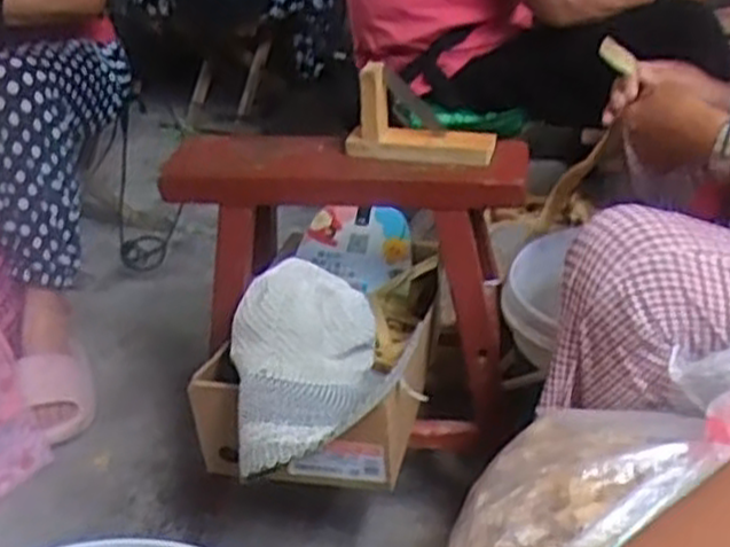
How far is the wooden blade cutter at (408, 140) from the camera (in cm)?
94.2
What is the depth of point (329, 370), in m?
0.809
